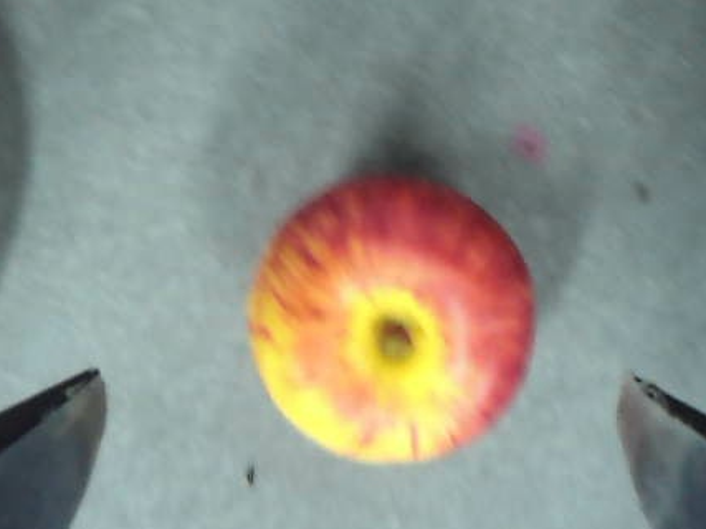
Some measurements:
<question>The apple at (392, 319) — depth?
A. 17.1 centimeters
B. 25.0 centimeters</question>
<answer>A</answer>
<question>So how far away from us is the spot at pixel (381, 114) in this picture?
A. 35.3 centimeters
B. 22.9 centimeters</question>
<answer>B</answer>
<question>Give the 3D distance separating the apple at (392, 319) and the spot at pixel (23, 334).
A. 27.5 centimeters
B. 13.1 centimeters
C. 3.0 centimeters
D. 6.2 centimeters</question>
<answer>B</answer>
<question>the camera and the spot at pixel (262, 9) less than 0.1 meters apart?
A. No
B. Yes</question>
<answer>A</answer>
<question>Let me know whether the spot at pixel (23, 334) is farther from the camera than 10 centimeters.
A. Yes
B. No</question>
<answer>A</answer>
